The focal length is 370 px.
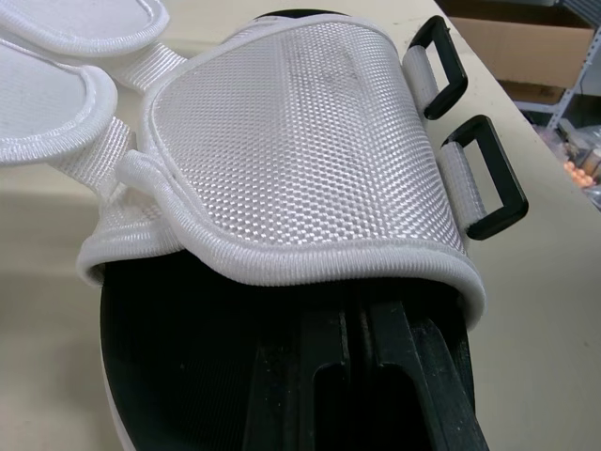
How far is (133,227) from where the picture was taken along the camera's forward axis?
0.084 m

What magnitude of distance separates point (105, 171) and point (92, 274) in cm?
2.7

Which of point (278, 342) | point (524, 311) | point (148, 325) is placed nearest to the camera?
point (278, 342)

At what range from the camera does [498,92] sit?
25.0 cm

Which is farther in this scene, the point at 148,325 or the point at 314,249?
the point at 148,325

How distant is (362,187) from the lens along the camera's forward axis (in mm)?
76

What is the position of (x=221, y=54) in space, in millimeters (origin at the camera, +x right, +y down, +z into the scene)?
(-25, -54, 117)

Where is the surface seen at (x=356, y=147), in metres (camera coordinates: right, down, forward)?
(0.012, -0.018, 0.084)

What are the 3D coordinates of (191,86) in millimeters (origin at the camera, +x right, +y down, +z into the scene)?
(-32, -41, 109)

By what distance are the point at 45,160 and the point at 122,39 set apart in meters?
0.047

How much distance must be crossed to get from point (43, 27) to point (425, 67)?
4.19 inches

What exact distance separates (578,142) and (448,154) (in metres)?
1.174

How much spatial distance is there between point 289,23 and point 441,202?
76mm

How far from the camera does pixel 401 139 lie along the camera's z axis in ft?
0.296

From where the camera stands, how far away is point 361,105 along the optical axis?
3.71 inches

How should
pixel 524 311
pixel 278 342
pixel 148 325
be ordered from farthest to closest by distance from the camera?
pixel 524 311 > pixel 148 325 > pixel 278 342

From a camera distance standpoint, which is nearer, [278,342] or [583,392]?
[278,342]

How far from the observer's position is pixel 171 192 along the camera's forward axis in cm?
7.9

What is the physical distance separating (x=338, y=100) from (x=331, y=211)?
0.124ft

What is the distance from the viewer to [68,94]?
0.309 ft

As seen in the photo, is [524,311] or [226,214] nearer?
[226,214]

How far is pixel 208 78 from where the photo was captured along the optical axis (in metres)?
0.109

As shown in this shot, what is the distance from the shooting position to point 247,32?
0.120 metres
